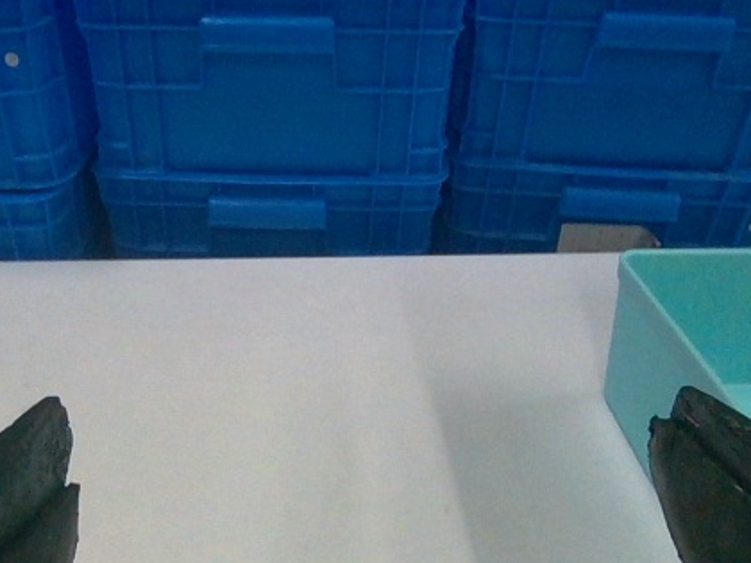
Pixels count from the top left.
Seen from the wrist camera, the box at <667, 333> is offset from the fingertips by 17.8 centimeters to the right.
Along where the gripper points, the separation between its tips and the box at <667, 333> is 22.1 centimeters.
